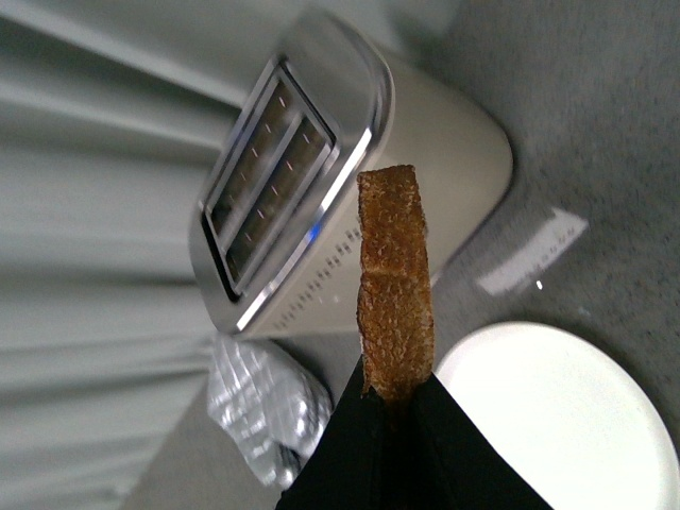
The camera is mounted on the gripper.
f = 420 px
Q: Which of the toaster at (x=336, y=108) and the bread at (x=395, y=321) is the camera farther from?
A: the toaster
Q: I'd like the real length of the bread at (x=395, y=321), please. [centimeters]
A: about 5.0cm
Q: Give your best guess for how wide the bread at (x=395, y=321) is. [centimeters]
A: about 1.4cm
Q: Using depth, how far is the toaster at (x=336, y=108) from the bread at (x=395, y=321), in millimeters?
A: about 208mm
